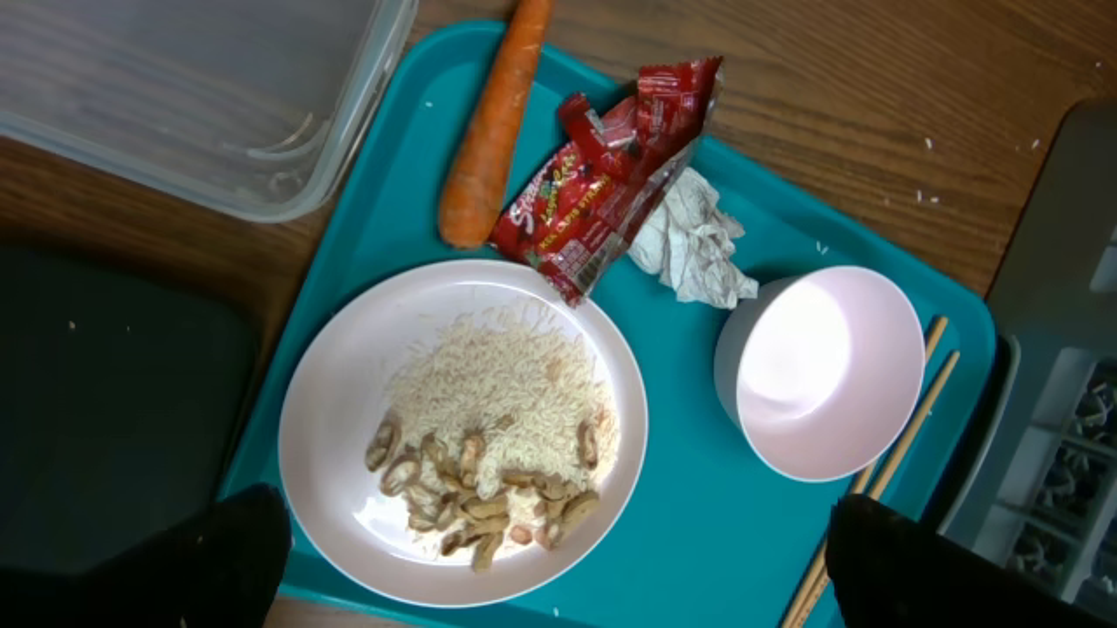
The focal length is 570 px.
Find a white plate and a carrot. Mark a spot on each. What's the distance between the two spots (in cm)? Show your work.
White plate: at (335, 403), depth: about 28.0 cm
Carrot: at (472, 192), depth: about 26.0 cm
Offset across the image: about 12.2 cm
Depth offset = 28.0 - 26.0 = 2.0 cm
Distance = sqrt(offset across the image^2 + depth offset^2) = sqrt(12.2^2 + 2.0^2) = 12.4 cm
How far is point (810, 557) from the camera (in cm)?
38.2
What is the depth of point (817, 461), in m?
0.323
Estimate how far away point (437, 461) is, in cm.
29.1
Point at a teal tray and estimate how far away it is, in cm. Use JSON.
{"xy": [676, 573], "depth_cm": 35.6}
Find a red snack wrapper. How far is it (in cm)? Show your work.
Position in the image: (568, 227)
Opposite edges: (531, 266), (672, 66)
Apparent size = sqrt((672 - 531)^2 + (266 - 66)^2) = 245 px
True size: about 11.1 cm
Distance = focal length * true size / apparent size = 570 * 11.1 / 245 = 25.8 cm
